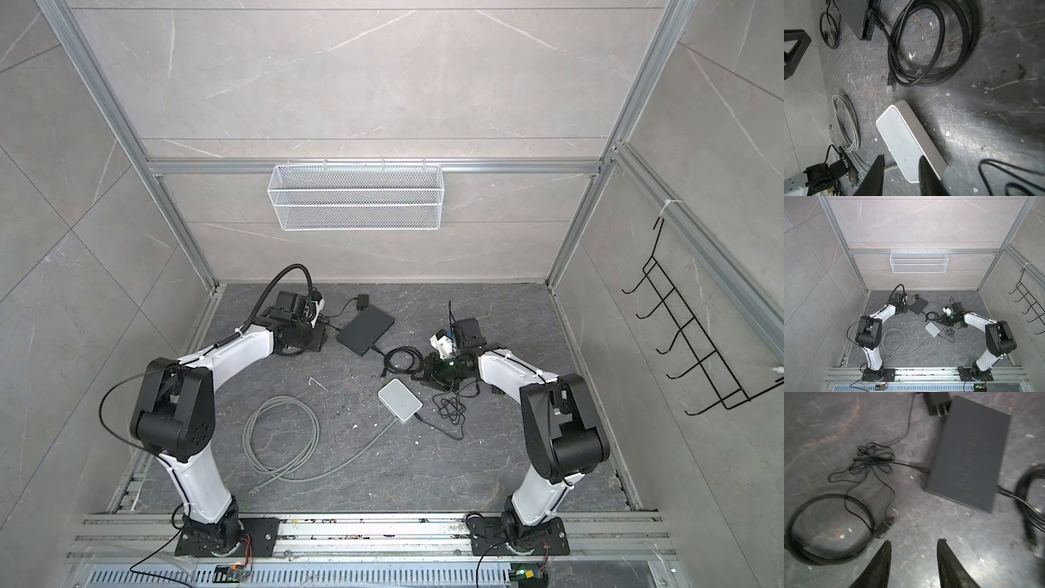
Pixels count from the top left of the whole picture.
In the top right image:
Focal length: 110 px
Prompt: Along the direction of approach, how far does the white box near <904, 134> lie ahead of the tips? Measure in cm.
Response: 5.3cm

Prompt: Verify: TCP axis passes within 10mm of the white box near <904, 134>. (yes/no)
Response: No

